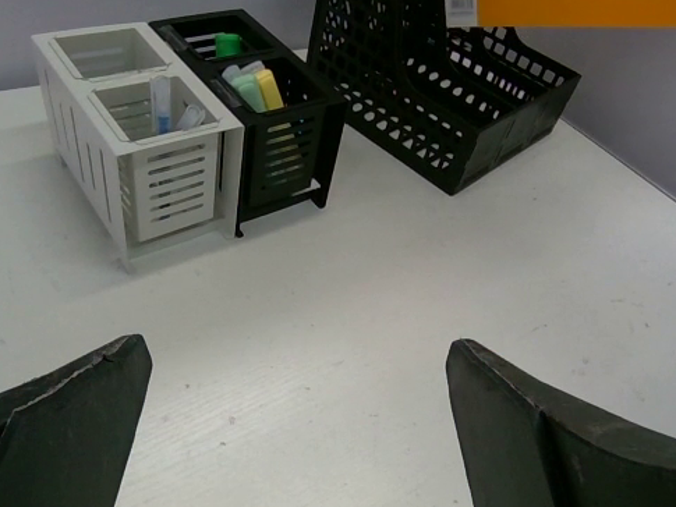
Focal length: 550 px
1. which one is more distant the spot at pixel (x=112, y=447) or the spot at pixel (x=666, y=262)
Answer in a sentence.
When the spot at pixel (x=112, y=447) and the spot at pixel (x=666, y=262) are compared by camera distance, the farther is the spot at pixel (x=666, y=262).
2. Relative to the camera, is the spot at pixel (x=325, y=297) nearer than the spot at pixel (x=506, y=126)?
yes
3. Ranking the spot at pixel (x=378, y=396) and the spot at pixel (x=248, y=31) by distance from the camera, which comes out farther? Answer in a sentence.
Checking the spot at pixel (x=378, y=396) against the spot at pixel (x=248, y=31), the farther from the camera turns out to be the spot at pixel (x=248, y=31).
